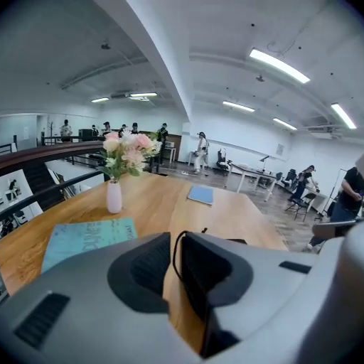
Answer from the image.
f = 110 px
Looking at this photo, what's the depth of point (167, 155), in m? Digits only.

4.95

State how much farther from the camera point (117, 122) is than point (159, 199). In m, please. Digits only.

4.02

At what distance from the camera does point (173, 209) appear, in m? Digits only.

0.47

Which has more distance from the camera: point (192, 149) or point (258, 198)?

point (192, 149)

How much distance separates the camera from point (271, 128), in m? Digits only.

3.91

